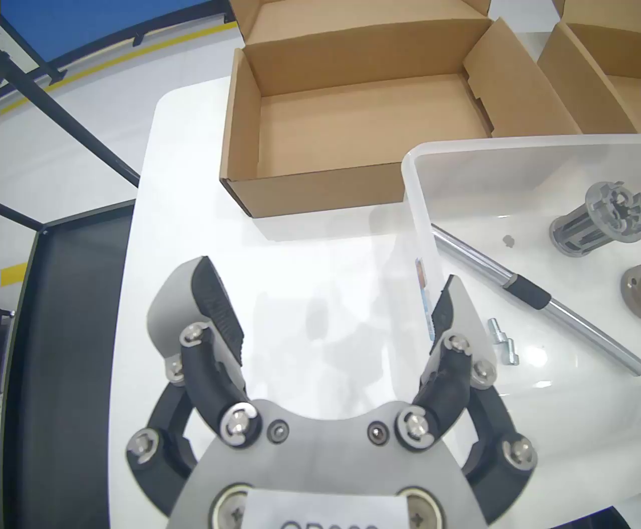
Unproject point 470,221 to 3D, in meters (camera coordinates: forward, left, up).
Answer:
(0.246, -0.163, 0.047)

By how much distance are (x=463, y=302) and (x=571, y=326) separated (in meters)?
0.204

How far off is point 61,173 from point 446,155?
1.663 meters

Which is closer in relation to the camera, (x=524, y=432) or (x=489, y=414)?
(x=489, y=414)

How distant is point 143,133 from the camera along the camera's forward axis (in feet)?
3.569

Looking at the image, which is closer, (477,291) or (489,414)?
(489,414)

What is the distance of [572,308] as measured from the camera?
21.0 cm

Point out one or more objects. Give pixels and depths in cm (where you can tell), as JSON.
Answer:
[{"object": "slim chrome rod", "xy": [470, 260], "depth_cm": 22.7}, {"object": "clear plastic tray", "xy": [419, 221]}]

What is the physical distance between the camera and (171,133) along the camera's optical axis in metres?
0.330

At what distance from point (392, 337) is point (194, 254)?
0.740ft

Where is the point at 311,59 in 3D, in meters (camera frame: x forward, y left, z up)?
(0.293, 0.005, 0.262)

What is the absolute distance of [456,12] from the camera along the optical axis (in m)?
0.271

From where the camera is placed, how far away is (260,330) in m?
0.233

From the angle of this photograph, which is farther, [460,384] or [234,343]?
[234,343]

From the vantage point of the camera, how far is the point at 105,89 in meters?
1.255

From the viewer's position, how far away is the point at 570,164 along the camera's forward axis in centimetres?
18.8

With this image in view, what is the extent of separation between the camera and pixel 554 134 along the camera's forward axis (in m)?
0.204

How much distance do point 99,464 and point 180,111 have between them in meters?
0.541
